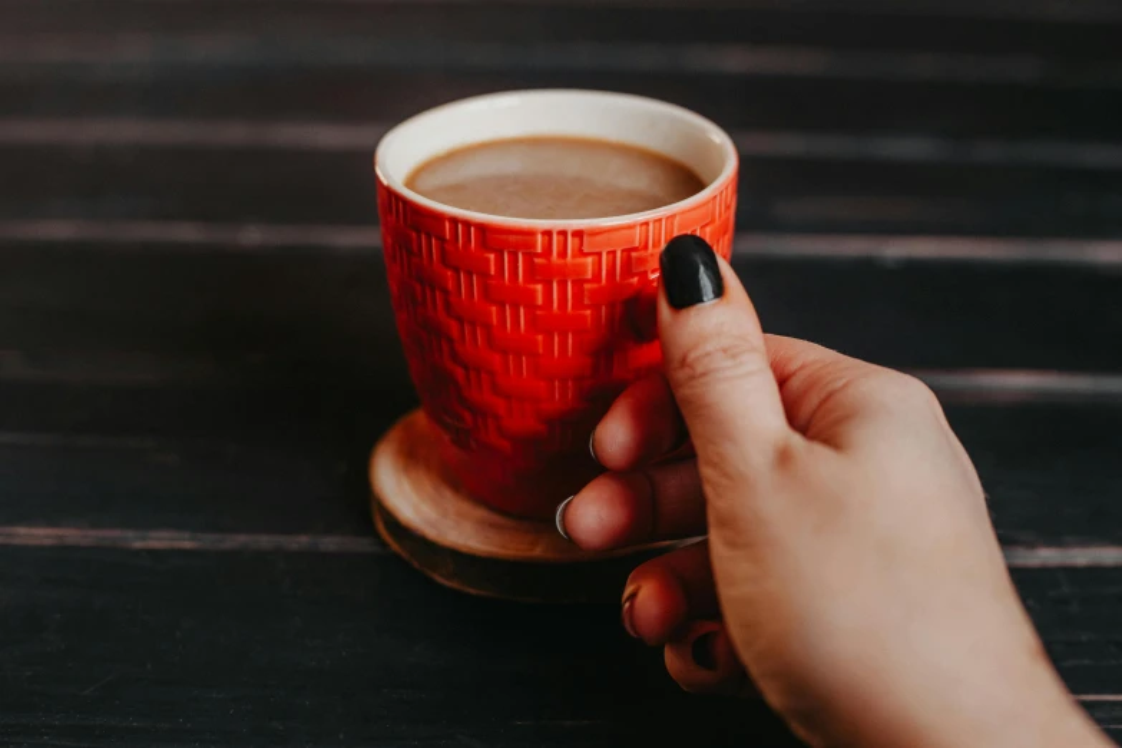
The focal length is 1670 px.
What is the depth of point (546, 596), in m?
0.384
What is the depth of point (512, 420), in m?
0.375
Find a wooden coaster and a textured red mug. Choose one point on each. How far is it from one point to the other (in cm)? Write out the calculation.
Wooden coaster: at (479, 532), depth ≈ 38.9 cm
Textured red mug: at (535, 288), depth ≈ 35.2 cm
Offset in the image plane ≈ 5.7 cm
Depth offset = 38.9 − 35.2 = 3.7 cm
Straight-line distance = √(offset in the image plane² + depth offset²) = √(5.7² + 3.7²) = 6.8 cm
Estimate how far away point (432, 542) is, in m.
0.386
